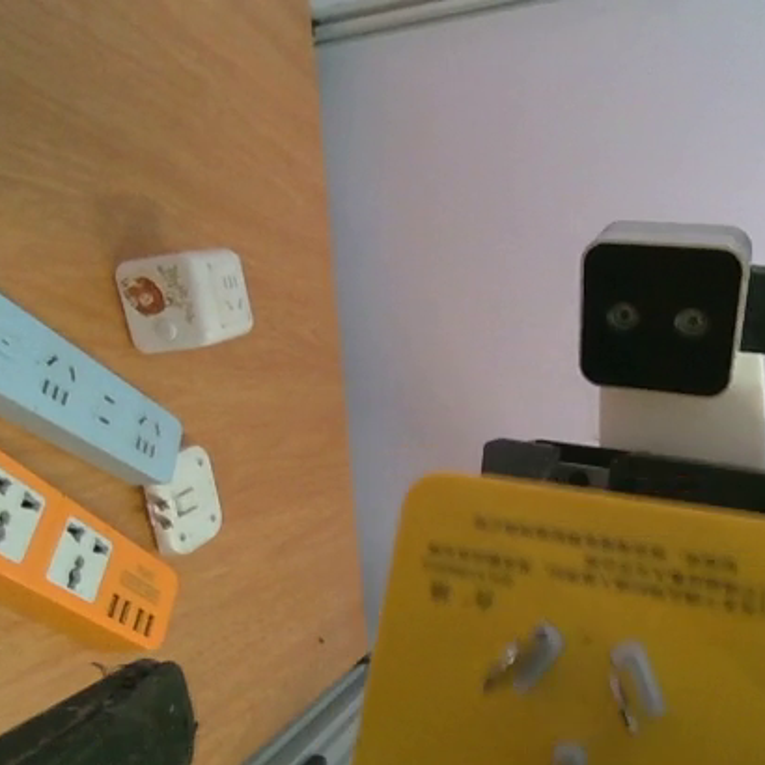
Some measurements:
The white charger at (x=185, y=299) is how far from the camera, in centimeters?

Depth: 43.8 cm.

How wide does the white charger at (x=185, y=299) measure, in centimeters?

Somewhere near 7.4 cm.

